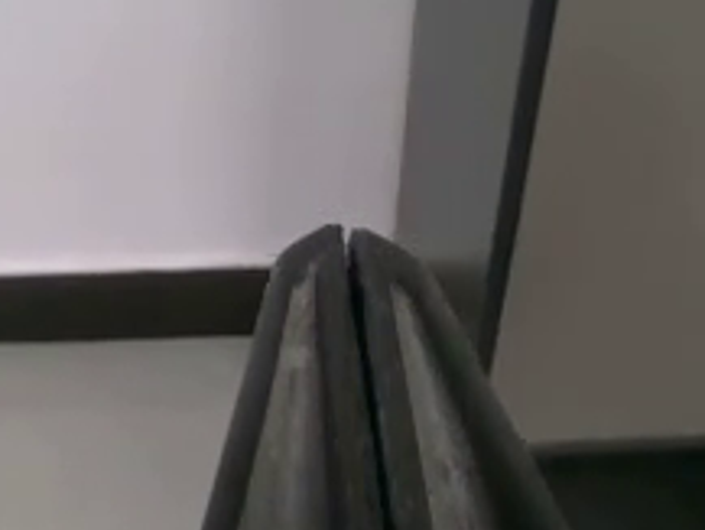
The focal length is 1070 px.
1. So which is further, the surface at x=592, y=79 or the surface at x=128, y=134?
the surface at x=128, y=134
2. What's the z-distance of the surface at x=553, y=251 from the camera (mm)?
around 504 mm
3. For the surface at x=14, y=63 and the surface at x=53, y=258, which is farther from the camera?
the surface at x=53, y=258
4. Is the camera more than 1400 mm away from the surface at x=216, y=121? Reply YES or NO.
NO
